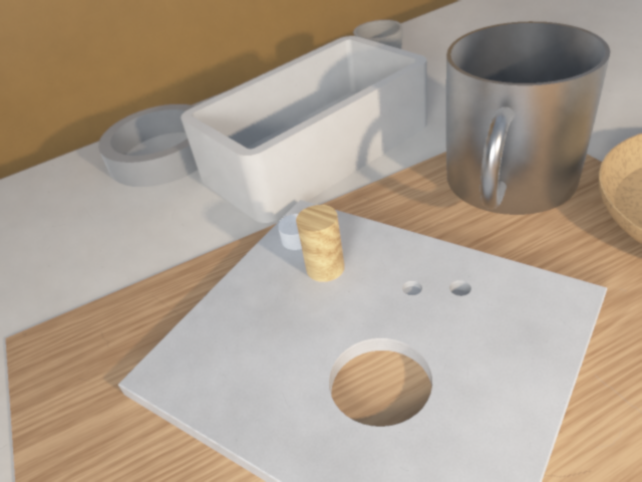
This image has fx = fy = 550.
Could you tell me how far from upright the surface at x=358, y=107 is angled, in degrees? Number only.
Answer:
0
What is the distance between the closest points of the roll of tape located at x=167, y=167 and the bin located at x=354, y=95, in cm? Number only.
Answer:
1
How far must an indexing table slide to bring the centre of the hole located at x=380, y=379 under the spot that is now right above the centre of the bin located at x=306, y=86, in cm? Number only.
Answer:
24
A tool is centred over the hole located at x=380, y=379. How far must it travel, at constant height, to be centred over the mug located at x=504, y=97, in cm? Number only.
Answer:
20
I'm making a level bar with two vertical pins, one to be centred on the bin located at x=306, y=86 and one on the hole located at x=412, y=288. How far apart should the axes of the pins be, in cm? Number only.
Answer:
19
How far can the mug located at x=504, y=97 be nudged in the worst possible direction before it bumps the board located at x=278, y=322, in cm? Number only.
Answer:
3
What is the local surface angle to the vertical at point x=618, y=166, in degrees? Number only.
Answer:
39
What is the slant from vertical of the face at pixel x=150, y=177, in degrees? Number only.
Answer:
0
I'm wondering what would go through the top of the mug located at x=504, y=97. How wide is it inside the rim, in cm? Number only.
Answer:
9
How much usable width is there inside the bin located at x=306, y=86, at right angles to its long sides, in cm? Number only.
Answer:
8
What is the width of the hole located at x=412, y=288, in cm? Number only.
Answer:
1
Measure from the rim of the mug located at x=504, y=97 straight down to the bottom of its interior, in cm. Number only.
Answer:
9
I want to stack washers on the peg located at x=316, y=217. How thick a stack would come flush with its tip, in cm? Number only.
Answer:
4
